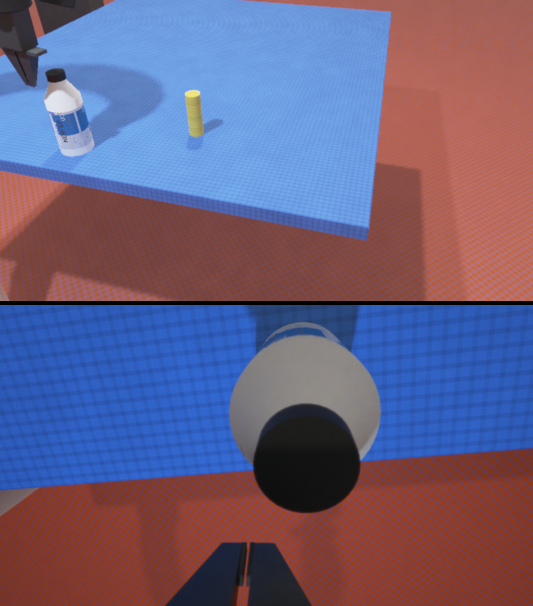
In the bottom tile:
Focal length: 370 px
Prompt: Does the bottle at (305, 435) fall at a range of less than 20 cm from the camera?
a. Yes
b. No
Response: a

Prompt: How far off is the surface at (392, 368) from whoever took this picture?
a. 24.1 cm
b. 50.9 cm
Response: a

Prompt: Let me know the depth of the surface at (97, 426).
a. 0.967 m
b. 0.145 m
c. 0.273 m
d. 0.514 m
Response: c

